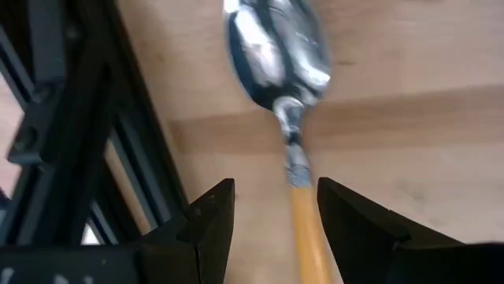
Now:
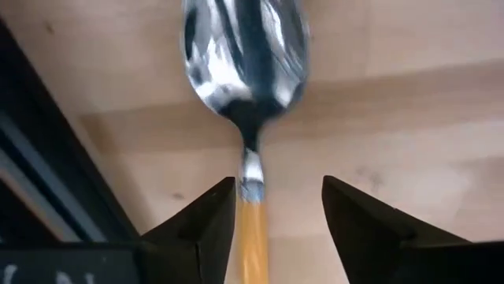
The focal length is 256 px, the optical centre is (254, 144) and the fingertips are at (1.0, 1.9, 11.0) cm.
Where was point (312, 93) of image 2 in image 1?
[353, 108]
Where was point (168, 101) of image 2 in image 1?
[233, 112]
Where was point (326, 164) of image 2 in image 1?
[367, 175]
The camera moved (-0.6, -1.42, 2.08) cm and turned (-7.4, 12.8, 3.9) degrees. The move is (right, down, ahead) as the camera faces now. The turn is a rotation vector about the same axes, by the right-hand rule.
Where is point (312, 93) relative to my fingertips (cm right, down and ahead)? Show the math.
In image 1: (353, 108)
Lens distortion: small
With the camera's turn undone = (353, 108) rotated by (7.4, -12.8, -3.9) degrees = (290, 72)
Disparity in x = 290 − 312 = -22 px
Pixels from centre = 290 − 254 = 36 px
Depth = (focal length × move right − pixels from centre × move ahead) / disparity = (256 × (-0.6) − 36 × 2.08) / (-22) = (-153.6 − 74.88) / (-22) = -228.48 / (-22) = 10.4 cm
Right of the camera = (x − centre x) × depth / focal length = (312 − 254) × 10.4 / 256 = 2.4 cm
Down from the camera = (y − centre y) × depth / focal length = (93 − 144) × 10.4 / 256 = -2.1 cm
Offset = (right, down, depth) − fingertips = (2.4, -2.1, 10.4) − (1.0, 1.9, 11.0) = (1.4, -4.0, -0.6) cm
Is that point where the fingertips would close? no
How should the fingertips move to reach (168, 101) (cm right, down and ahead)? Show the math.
In image 1: (233, 112)
Lens distortion: small
With the camera's turn undone = (233, 112) rotated by (7.4, -12.8, -3.9) degrees = (168, 79)
Disparity in y = 79 − 101 = -22 px
Pixels from centre = 79 − 144 = -65 px
Depth = (focal length × move down − pixels from centre × move ahead) / disparity = (256 × (-1.42) − (-65) × 2.08) / (-22) = (-363.52 − (-135.2)) / (-22) = -228.32 / (-22) = 10.4 cm
Right of the camera = (x − centre x) × depth / focal length = (168 − 254) × 10.4 / 256 = -3.5 cm
Down from the camera = (y − centre y) × depth / focal length = (101 − 144) × 10.4 / 256 = -1.7 cm
Offset = (right, down, depth) − fingertips = (-3.5, -1.7, 10.4) − (1.0, 1.9, 11.0) = (-4.5, -3.6, -0.6) cm
Is that point where the fingertips would close? no
